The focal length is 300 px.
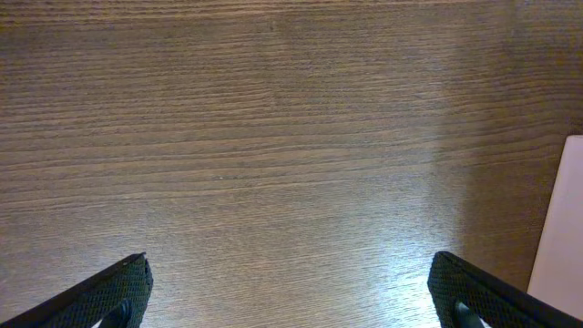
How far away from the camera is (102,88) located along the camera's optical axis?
16.6cm

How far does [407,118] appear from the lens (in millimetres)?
191

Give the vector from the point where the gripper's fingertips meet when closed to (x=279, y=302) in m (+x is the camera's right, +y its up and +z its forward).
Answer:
(-0.008, -0.066, 0.118)

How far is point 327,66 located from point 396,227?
120 mm

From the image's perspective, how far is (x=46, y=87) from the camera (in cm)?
16.3

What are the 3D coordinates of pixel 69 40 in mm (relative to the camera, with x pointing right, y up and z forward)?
(-121, 67, 159)

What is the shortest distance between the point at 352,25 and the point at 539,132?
0.502 feet

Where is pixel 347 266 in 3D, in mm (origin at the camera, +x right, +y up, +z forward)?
(40, -73, 212)

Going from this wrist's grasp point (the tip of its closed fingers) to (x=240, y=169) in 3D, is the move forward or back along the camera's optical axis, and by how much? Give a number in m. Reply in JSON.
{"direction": "forward", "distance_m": 0.091}

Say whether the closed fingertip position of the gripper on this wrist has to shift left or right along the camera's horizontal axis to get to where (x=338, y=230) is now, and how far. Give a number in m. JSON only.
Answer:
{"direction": "right", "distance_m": 0.033}

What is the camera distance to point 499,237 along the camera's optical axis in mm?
222

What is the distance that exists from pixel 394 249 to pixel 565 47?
17.4 centimetres

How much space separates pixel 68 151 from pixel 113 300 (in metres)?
0.135

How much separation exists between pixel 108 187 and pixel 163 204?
1.32 inches

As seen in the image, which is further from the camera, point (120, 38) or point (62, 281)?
point (62, 281)

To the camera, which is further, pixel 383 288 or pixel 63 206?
pixel 383 288

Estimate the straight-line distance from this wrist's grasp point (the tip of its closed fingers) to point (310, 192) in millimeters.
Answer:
102

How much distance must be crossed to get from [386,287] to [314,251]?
0.213 ft

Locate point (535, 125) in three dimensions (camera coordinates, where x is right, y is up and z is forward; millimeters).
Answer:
(168, 27, 203)

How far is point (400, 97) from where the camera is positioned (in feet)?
0.614

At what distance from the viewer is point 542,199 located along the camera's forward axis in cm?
21.8

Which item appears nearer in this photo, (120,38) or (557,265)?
(120,38)

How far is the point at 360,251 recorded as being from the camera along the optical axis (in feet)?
0.691

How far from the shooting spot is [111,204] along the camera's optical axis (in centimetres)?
18.3

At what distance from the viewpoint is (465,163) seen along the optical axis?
0.203 meters
